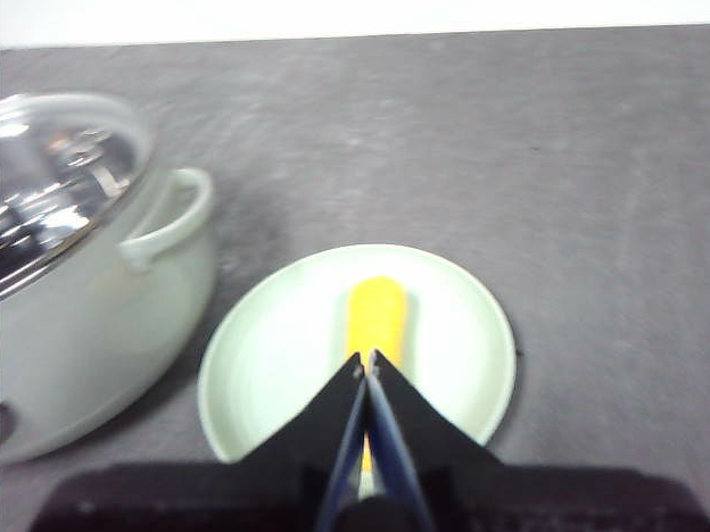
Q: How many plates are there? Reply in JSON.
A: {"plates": 1}
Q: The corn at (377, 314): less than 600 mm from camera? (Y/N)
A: Y.
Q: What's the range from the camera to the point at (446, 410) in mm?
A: 317
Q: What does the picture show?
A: A dark gripper points at a yellow, corn-like object on a pale green plate, with a light-coloured lidded pot to the left on a grey surface.
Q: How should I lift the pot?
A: Hold it by its side handles and keep it level so the lid doesn't slide off.
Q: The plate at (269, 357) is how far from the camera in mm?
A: 364
